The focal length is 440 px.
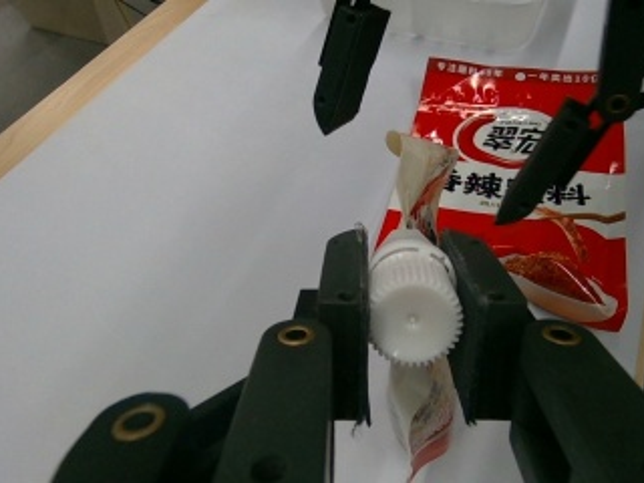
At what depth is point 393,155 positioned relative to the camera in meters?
0.343

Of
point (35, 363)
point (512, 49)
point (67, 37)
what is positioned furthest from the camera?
point (67, 37)

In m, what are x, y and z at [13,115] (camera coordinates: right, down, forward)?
(-0.998, -0.409, 1.499)

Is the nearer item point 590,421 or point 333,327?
point 590,421

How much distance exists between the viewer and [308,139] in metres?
0.368

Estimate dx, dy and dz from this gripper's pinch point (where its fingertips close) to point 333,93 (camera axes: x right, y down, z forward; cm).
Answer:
(-1.5, -5.7, 3.4)

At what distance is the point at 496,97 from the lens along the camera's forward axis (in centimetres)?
34.8

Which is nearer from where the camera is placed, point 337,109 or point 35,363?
point 337,109

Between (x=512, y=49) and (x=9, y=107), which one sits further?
(x=9, y=107)

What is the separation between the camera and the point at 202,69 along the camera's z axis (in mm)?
449

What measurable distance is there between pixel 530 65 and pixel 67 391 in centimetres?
43.5

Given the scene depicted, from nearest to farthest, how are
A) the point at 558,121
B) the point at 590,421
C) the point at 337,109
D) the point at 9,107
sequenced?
the point at 590,421, the point at 558,121, the point at 337,109, the point at 9,107

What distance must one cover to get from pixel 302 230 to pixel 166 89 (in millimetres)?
230

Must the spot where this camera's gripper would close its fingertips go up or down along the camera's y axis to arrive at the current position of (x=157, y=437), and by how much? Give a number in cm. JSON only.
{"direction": "down", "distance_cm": 1.8}

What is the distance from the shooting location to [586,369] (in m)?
0.061

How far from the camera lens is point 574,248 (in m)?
0.248

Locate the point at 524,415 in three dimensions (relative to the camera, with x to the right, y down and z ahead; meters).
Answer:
(0.034, 0.029, 0.071)

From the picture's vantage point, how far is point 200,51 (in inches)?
18.38

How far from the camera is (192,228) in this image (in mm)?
335

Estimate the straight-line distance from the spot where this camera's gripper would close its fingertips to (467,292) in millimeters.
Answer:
29

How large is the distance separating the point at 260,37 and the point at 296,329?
0.457 m

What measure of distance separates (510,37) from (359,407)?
0.407m

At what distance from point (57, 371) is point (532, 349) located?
303 millimetres

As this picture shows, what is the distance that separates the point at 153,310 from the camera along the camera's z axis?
0.300 m

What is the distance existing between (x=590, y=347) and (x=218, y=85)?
424 mm

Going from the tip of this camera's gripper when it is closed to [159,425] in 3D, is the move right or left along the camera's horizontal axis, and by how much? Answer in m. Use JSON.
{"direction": "left", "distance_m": 0.041}

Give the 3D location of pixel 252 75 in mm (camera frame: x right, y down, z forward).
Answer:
(-66, -161, 430)
